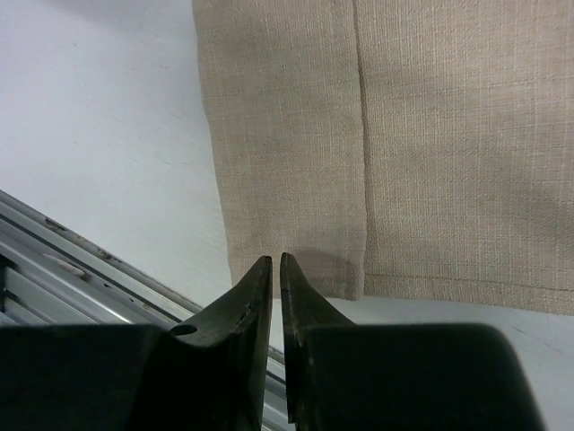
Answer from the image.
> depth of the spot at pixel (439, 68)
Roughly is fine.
Close to 5 in.
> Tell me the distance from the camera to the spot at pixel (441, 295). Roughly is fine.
Roughly 6 in from the viewpoint.
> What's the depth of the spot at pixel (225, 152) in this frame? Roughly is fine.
7 in, roughly.
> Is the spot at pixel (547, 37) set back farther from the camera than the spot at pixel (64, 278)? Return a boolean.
False
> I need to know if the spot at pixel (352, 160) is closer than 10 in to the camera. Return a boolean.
True
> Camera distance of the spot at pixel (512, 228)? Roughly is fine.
Approximately 5 in.
